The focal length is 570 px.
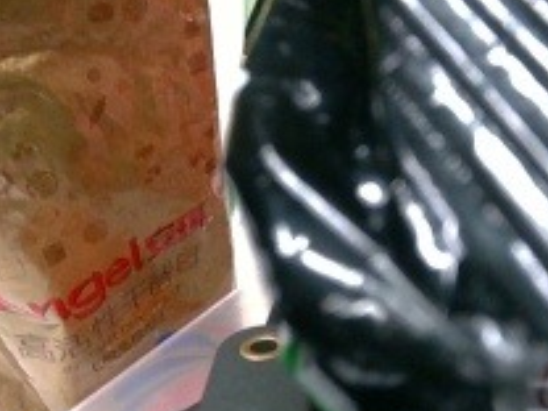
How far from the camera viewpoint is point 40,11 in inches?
4.69

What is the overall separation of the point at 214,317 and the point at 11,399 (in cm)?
6.1

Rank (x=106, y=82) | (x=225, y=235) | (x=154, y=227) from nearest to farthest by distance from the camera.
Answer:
(x=106, y=82) < (x=154, y=227) < (x=225, y=235)

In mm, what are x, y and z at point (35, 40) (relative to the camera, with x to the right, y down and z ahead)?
(-45, -32, 121)

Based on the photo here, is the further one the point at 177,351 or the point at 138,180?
the point at 177,351

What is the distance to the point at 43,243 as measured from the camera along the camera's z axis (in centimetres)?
14.2

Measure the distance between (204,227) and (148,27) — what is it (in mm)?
63

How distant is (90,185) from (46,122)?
19 mm

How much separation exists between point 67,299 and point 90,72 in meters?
0.056

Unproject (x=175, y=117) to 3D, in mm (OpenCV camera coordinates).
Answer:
(-24, -23, 154)

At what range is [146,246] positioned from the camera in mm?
164

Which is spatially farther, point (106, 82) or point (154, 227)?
point (154, 227)

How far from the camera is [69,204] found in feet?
0.465

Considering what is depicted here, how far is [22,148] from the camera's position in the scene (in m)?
0.130

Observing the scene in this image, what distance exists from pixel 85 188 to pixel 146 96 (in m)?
0.026

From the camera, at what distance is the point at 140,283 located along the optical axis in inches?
6.60

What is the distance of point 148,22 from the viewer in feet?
0.449

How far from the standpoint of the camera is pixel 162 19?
0.139m

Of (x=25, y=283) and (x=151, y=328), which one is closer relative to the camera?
(x=25, y=283)

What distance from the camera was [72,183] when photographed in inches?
5.51

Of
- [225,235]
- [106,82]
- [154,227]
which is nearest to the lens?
[106,82]

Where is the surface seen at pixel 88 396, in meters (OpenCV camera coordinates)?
(-0.051, 0.054, 0.173)

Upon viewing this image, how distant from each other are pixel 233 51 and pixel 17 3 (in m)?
0.124
